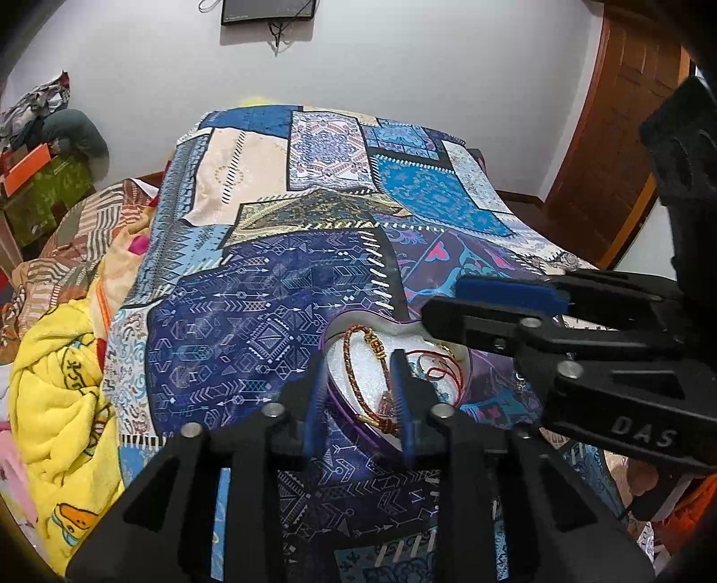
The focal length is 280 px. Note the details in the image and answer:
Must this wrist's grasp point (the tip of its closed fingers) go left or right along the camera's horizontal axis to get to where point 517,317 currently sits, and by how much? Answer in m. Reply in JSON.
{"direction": "right", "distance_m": 0.059}

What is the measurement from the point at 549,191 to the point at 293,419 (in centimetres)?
243.7

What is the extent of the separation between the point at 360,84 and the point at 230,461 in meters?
1.454

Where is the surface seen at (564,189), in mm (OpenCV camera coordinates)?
(1583, -766, 1585)

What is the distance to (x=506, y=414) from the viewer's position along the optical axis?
0.181 meters

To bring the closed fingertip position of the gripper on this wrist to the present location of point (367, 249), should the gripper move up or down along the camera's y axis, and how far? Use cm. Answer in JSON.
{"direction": "up", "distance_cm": 7.0}

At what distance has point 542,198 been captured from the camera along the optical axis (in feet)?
6.028

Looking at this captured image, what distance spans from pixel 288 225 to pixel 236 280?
9.5 centimetres

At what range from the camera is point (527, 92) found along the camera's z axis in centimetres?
117.5

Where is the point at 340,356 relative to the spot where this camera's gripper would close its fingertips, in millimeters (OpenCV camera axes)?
(-12, 7, 39)

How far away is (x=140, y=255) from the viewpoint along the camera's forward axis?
1.058 ft

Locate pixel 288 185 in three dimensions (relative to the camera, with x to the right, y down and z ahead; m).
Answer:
(-0.123, -0.180, 0.446)

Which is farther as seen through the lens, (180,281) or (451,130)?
(451,130)

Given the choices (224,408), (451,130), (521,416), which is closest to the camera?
(224,408)

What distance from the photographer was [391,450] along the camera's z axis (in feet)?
0.411

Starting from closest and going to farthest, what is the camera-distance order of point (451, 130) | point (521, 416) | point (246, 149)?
point (521, 416) < point (246, 149) < point (451, 130)

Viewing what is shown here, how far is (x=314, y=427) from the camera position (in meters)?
0.077

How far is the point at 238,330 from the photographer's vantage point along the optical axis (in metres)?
0.183

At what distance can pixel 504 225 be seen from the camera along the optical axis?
1.682 ft

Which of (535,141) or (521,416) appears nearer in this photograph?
(521,416)

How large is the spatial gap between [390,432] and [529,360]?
8.7 cm

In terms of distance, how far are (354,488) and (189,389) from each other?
12.6cm

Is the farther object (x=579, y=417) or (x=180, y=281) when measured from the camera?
(x=180, y=281)

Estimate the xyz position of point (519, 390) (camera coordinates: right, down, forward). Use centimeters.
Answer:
(13.9, 8.8, 19.9)

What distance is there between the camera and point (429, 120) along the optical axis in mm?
1293

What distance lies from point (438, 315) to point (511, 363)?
0.149m

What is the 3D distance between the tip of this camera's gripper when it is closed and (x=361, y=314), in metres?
0.056
